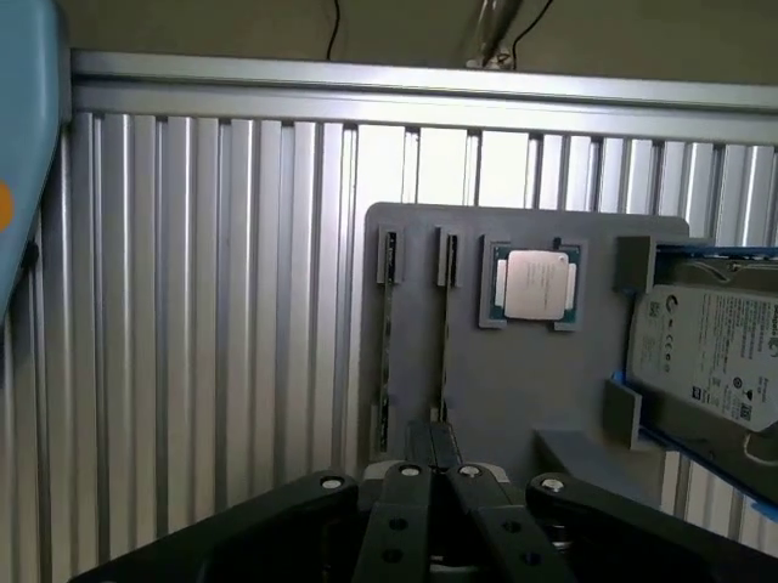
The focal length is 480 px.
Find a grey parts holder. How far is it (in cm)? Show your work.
Position in the image: (519, 379)
Endpoints: (363, 323), (623, 353)
Span in pixels = sqrt((623 - 363)^2 + (353 - 323)^2) = 262 px
True span ≈ 17.1 cm
Depth = focal length * true span / span in pixels = 480 * 17.1 / 262 = 31.3 cm
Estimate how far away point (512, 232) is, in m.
0.303
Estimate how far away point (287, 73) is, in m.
0.298
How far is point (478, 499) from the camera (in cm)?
9.6
